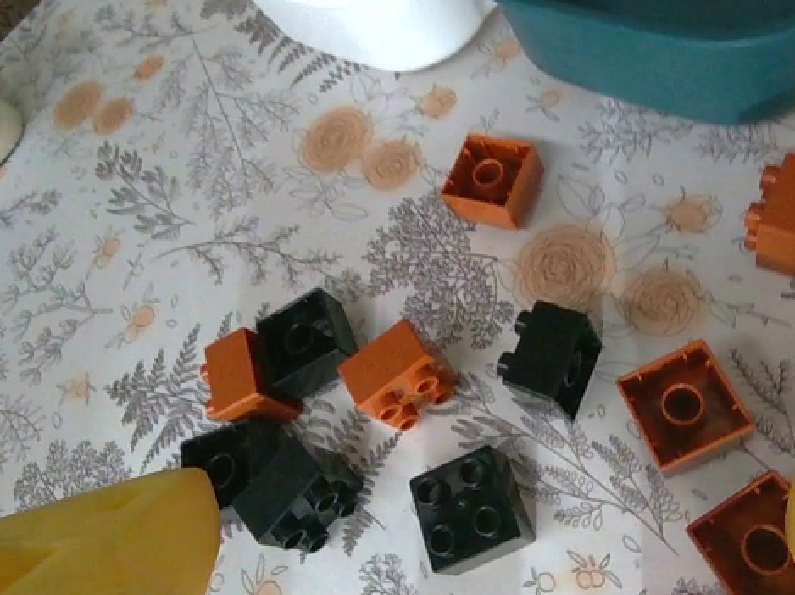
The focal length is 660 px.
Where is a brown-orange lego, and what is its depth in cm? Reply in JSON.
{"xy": [492, 187], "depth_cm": 26.9}
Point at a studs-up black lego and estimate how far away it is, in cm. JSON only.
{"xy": [468, 506], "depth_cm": 21.5}
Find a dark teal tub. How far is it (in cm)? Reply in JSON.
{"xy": [661, 0], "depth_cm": 31.2}
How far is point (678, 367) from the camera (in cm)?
21.9
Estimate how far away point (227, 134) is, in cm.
36.9
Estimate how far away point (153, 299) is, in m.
0.329
